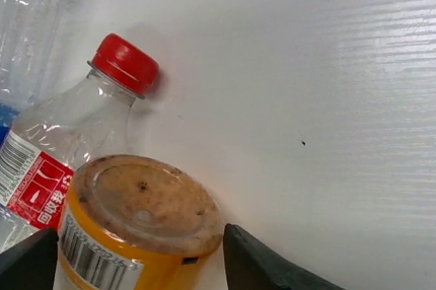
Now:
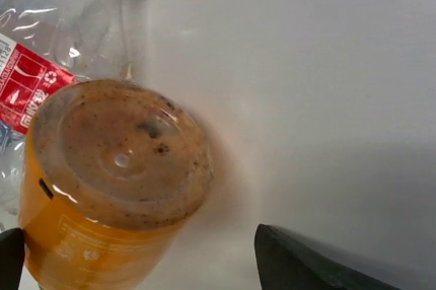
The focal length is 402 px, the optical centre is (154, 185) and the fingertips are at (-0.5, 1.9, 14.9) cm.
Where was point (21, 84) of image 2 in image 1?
[42, 186]
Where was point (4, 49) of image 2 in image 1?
[30, 155]
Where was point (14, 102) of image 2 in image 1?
[34, 201]
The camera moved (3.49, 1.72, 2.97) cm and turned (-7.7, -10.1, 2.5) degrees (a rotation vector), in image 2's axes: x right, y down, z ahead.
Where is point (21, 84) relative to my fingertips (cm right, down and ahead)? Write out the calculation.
Match in image 1: (42, 186)
Lens distortion: small
Without the rotation = (42, 186) rotated by (7.7, 10.1, -2.5) degrees = (114, 136)
Shift in x = 114 − 21 = 93 px
Pixels from centre = 114 − 154 = -40 px
Depth = (focal length × move right − pixels from centre × move ahead) ÷ shift = (402 × 3.49 − (-40) × 2.97) ÷ 93 = (1402.98 − (-118.8)) ÷ 93 = 1521.78 ÷ 93 = 16.4 cm
Right of the camera = (x − centre x) × depth ÷ focal length = (21 − 154) × 16.4 ÷ 402 = -5.4 cm
Down from the camera = (y − centre y) × depth ÷ focal length = (84 − 185) × 16.4 ÷ 402 = -4.1 cm
From the fingertips = (right, down, depth) − fingertips = (-5.4, -4.1, 16.4) − (-0.5, 1.9, 14.9) = (-4.9, -6.0, 1.5) cm
Would the fingertips close on that exact spot? no
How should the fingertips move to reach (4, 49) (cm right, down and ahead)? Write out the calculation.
Match in image 1: (30, 155)
Lens distortion: small
Without the rotation = (30, 155) rotated by (7.7, 10.1, -2.5) degrees = (101, 106)
Shift in x = 101 − 4 = 97 px
Pixels from centre = 101 − 154 = -53 px
Depth = (focal length × move right − pixels from centre × move ahead) ÷ shift = (402 × 3.49 − (-53) × 2.97) ÷ 97 = (1402.98 − (-157.41)) ÷ 97 = 1560.39 ÷ 97 = 16.1 cm
Right of the camera = (x − centre x) × depth ÷ focal length = (4 − 154) × 16.1 ÷ 402 = -6.0 cm
Down from the camera = (y − centre y) × depth ÷ focal length = (49 − 185) × 16.1 ÷ 402 = -5.4 cm
From the fingertips = (right, down, depth) − fingertips = (-6.0, -5.4, 16.1) − (-0.5, 1.9, 14.9) = (-5.5, -7.3, 1.2) cm
Would the fingertips close on that exact spot? no
